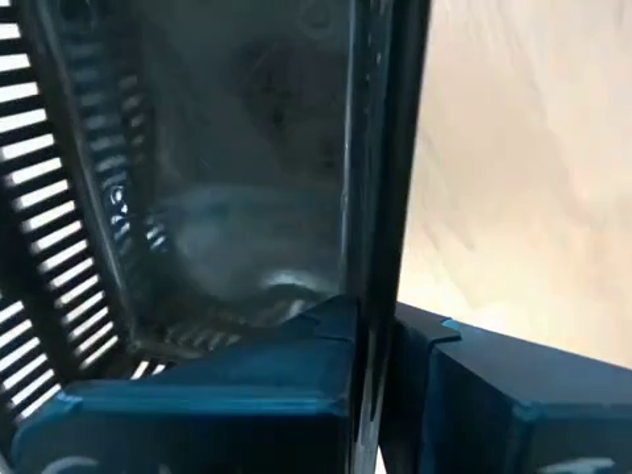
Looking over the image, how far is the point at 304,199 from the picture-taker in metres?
0.195

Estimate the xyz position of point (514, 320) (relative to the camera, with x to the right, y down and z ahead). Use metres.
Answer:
(0.094, 0.040, 0.199)

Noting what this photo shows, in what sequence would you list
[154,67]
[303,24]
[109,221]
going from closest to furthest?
[303,24], [154,67], [109,221]

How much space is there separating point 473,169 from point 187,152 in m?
0.129

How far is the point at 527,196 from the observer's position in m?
0.186

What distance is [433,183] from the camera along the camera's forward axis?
19.0cm

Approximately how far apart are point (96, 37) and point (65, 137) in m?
0.047

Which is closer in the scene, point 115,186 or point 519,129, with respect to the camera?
point 519,129

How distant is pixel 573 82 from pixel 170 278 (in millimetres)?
211

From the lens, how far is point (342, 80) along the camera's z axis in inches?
6.59

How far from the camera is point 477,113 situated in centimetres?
18.1

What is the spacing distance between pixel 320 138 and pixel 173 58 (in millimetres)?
73

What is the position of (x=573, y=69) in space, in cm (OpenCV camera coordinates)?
(10.6, -6.9, 17.3)

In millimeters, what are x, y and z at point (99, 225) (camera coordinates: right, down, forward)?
(-108, -6, 213)

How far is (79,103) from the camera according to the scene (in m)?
0.196

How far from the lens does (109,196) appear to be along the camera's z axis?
211 mm

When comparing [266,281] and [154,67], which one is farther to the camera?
[266,281]

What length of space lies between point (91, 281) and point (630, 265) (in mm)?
254

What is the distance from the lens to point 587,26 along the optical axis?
169 mm

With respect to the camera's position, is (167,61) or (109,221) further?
(109,221)

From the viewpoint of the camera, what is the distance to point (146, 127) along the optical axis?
0.197 m

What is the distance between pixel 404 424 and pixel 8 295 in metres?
0.179

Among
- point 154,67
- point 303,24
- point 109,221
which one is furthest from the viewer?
point 109,221
